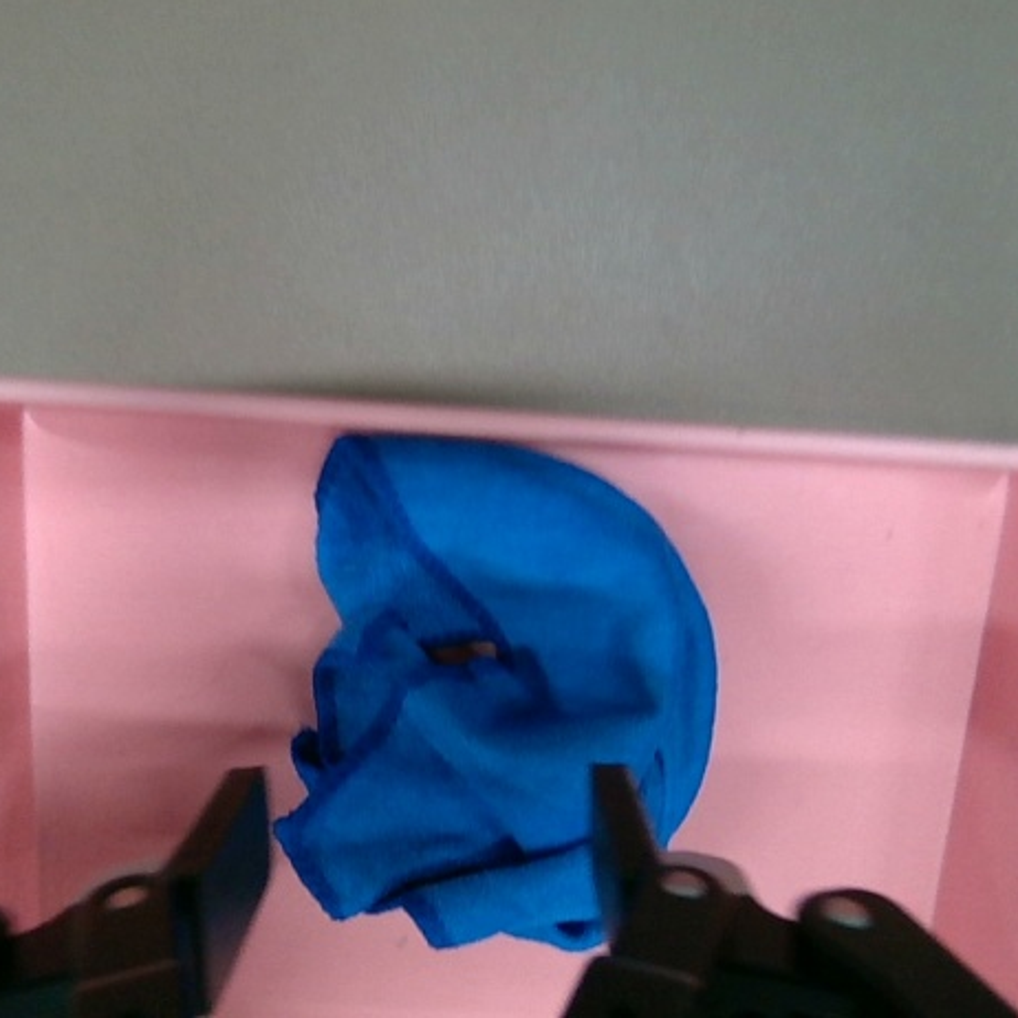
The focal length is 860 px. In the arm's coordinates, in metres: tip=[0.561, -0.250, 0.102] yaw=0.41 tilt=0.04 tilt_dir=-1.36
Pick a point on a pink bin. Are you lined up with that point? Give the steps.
Pink bin: at (875, 624)
Going straight down, the gripper lands at: (445, 658)
Error right in the picture ≈ 0.135 m
Error up in the picture ≈ -0.001 m
Picture right, in the arm's axes = (cos(yaw), sin(yaw)) = (cos(0.41), sin(0.41)) = (0.917, 0.399)
Picture up, in the arm's axes = (-sin(yaw), cos(yaw)) = (-0.399, 0.917)
Move = error right · picture right + error up · picture up = 0.135 · (0.917, 0.399) + (-0.001) · (-0.399, 0.917) = (0.124, 0.053) m
New position = tip + move = (0.561, -0.250) + (0.124, 0.053) = (0.685, -0.197) m
Distance to move = √(0.124² + 0.053²) = 0.135 m
Lined up (within 0.02 m)? 0.135 ≥ 0.02, so no
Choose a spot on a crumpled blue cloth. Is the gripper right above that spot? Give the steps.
Crumpled blue cloth: at (512, 675)
Going straight down, the gripper lands at: (445, 658)
Error right in the picture ≈ 0.019 m
Error up in the picture ≈ -0.005 m
Picture right, in the arm's axes = (cos(yaw), sin(yaw)) = (cos(0.41), sin(0.41)) = (0.917, 0.399)
Picture up, in the arm's axes = (-sin(yaw), cos(yaw)) = (-0.399, 0.917)
Move = error right · picture right + error up · picture up = 0.019 · (0.917, 0.399) + (-0.005) · (-0.399, 0.917) = (0.019, 0.003) m
New position = tip + move = (0.561, -0.250) + (0.019, 0.003) = (0.580, -0.247) m
Distance to move = √(0.019² + 0.003²) = 0.019 m
Lined up (within 0.02 m)? 0.019 < 0.02, so yes
